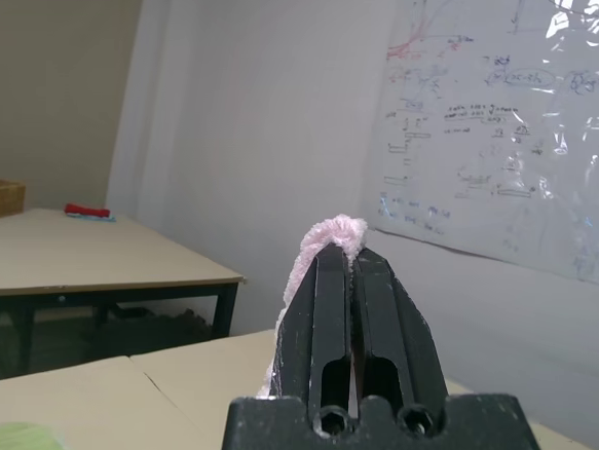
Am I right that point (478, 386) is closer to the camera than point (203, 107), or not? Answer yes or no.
Yes

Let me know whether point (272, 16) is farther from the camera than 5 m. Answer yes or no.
No

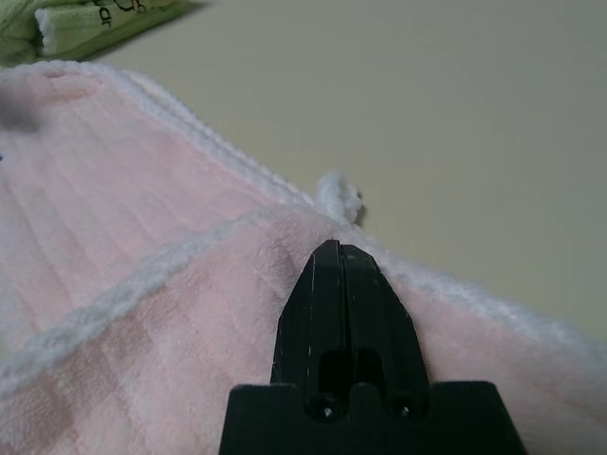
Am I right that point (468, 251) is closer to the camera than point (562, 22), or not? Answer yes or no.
Yes

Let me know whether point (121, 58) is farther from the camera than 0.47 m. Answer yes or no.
No

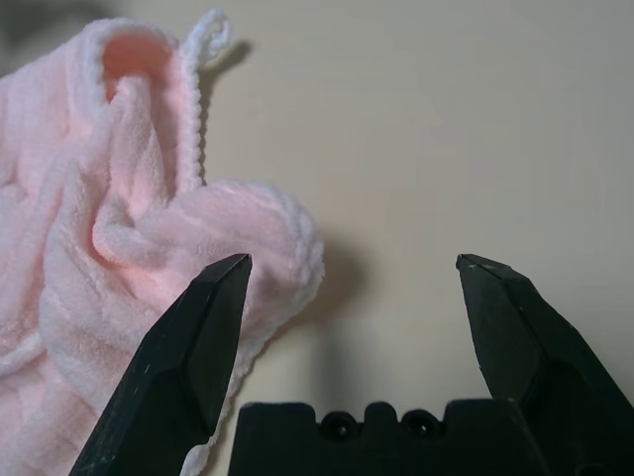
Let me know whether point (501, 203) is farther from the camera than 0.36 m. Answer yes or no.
No

